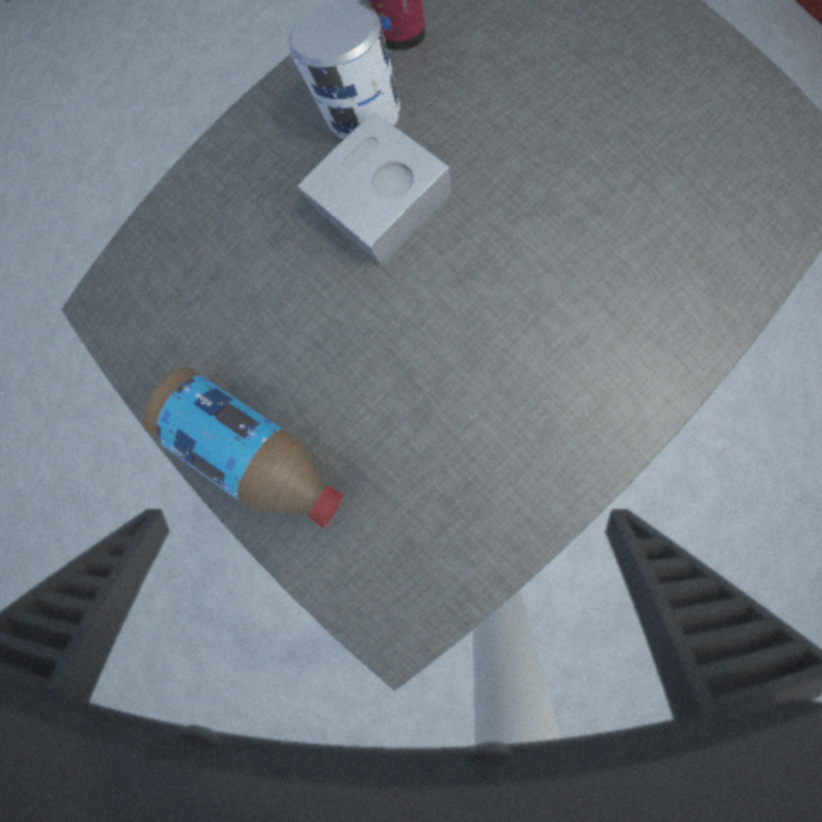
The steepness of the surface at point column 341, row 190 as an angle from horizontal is 0 deg.
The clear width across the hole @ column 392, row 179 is 31 millimetres.
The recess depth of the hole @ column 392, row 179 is 8 millimetres.
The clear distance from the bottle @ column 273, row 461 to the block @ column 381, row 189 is 149 millimetres.
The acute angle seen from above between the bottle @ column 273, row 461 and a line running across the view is 30 deg.
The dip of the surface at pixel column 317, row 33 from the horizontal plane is 0 deg.
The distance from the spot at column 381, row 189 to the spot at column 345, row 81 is 87 millimetres.
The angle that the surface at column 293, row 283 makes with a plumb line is 90 deg.
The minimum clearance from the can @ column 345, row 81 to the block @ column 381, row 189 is 5 millimetres.
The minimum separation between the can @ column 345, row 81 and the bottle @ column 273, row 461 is 233 millimetres.
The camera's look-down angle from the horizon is 84 deg.
